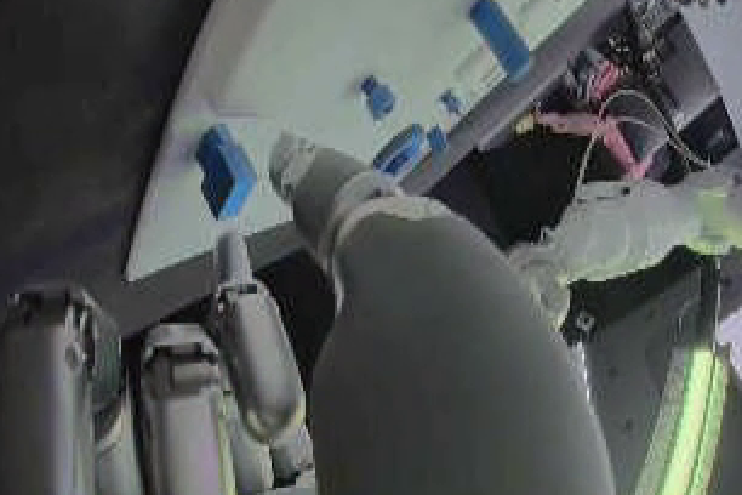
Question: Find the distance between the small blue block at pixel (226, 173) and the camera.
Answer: Approx. 11.6 centimetres

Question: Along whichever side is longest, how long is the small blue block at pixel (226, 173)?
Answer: Approx. 2.9 centimetres

